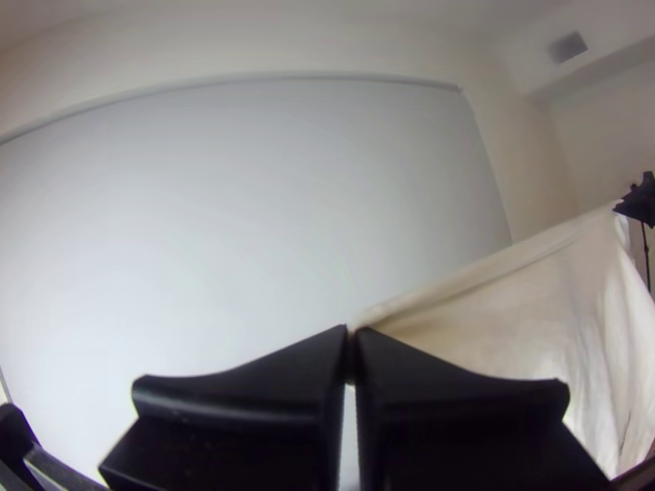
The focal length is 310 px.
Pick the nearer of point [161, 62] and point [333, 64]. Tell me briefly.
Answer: Point [161, 62] is in front.
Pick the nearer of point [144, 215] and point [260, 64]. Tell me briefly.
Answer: Point [144, 215] is in front.
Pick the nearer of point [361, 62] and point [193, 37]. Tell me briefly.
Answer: Point [193, 37] is in front.
